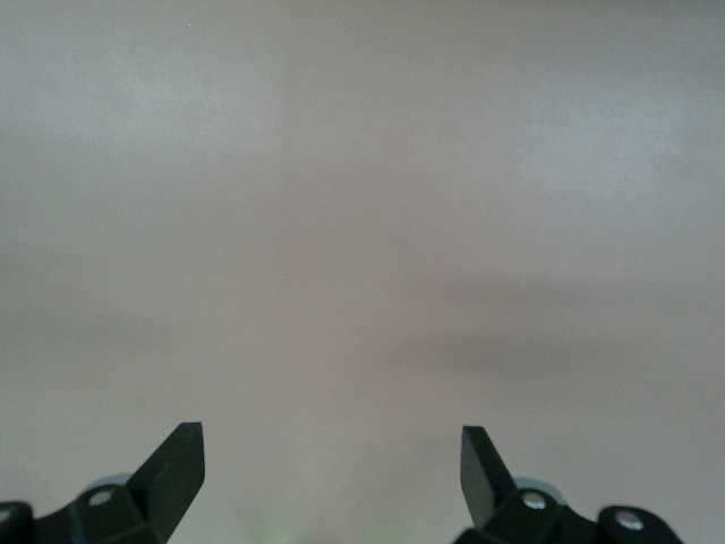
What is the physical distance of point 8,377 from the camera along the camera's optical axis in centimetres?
57.6

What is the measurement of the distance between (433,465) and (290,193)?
43.2cm

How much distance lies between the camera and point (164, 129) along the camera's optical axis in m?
0.52

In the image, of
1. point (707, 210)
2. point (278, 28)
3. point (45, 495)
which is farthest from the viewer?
point (45, 495)

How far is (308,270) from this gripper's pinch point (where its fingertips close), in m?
0.41

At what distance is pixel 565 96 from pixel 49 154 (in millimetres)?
621

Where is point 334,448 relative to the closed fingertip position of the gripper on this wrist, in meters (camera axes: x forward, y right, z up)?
(0.457, -0.033, -0.188)

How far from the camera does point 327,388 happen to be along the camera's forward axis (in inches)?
23.59

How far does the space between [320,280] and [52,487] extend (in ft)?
1.60

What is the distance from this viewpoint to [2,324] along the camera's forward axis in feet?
1.84

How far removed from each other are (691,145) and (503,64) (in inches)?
10.33

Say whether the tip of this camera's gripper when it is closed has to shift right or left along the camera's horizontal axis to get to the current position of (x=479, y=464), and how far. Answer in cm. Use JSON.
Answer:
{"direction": "right", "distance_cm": 4.3}

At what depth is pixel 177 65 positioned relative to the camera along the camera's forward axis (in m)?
0.50

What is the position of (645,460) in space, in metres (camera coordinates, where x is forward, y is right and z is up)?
(0.645, 0.416, -0.278)

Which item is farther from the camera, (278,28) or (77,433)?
(77,433)

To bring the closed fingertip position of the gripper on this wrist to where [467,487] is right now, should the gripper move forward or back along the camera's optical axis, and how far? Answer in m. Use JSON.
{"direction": "back", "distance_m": 0.024}

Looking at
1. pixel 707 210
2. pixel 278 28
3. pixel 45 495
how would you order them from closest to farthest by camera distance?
1. pixel 278 28
2. pixel 707 210
3. pixel 45 495

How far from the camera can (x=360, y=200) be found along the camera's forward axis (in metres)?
0.55

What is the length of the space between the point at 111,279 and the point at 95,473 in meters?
0.29

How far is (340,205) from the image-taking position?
54.6 centimetres

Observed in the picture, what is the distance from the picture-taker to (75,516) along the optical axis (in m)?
0.10

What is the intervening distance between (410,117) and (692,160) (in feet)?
1.19

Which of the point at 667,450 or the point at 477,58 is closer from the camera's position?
the point at 477,58

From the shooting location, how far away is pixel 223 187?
53.4 cm

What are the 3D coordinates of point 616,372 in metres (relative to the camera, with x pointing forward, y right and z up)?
(0.611, 0.353, -0.138)

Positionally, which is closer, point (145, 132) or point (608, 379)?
point (145, 132)

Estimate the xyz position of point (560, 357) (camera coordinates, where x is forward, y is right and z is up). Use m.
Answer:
(0.603, 0.269, -0.116)
